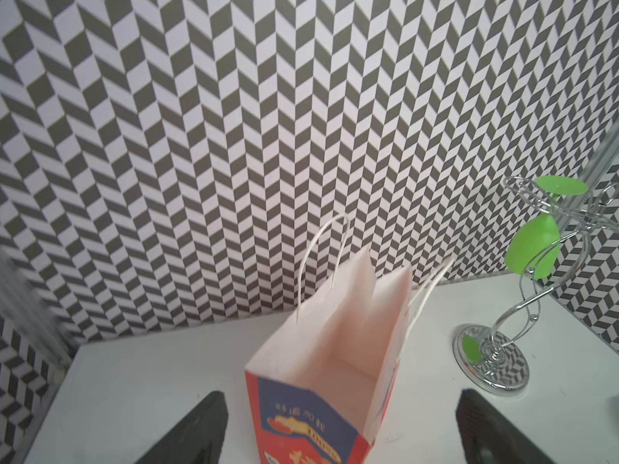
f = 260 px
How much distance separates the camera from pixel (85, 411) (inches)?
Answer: 16.5 in
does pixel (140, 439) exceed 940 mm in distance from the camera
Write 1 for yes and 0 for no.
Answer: 0
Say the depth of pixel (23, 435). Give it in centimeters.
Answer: 43.0 cm
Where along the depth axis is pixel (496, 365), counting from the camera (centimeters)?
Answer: 47.7 cm
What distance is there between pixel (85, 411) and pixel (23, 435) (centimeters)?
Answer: 10.8 cm
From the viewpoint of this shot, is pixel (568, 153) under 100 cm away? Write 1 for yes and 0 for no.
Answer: 1
